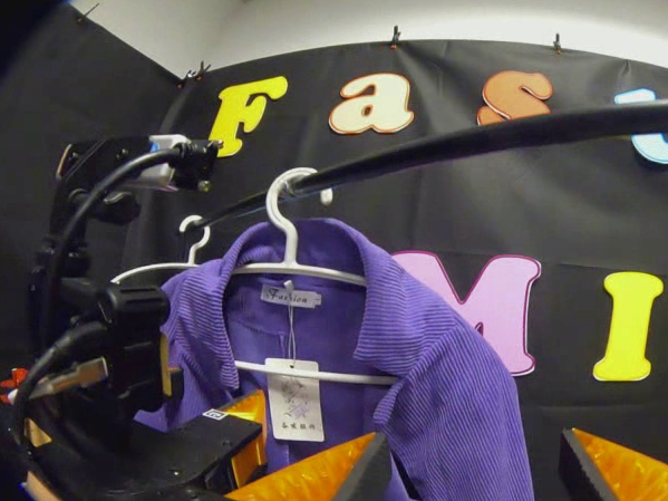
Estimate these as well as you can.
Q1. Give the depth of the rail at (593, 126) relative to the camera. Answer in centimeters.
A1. 11.5 cm

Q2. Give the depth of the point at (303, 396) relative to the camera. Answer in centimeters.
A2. 30.2 cm

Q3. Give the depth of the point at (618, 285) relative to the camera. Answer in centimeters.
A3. 58.6 cm

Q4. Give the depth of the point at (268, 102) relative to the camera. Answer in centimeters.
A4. 101.5 cm

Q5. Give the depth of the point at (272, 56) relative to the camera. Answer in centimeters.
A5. 107.0 cm

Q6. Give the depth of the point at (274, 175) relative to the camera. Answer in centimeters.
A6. 94.4 cm

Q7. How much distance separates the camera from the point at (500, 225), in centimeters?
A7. 71.6 cm

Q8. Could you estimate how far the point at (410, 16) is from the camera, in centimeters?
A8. 108.9 cm

